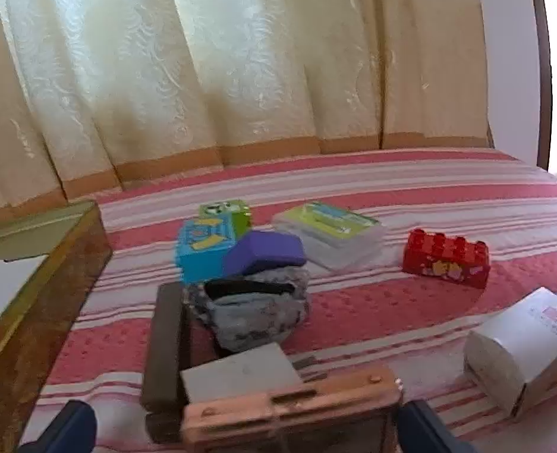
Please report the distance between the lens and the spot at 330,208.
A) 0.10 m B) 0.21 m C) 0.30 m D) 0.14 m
C)
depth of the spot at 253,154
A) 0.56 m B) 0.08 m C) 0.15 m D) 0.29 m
A)
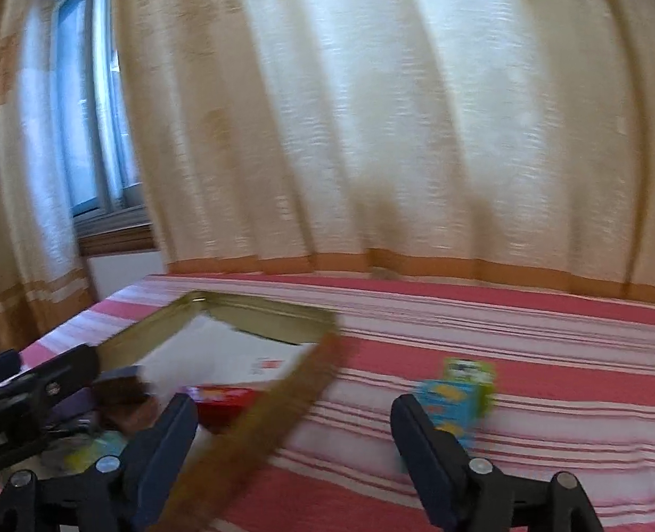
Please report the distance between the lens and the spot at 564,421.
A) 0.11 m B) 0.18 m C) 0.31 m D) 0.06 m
B)
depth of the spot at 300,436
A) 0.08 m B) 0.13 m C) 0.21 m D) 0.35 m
C)
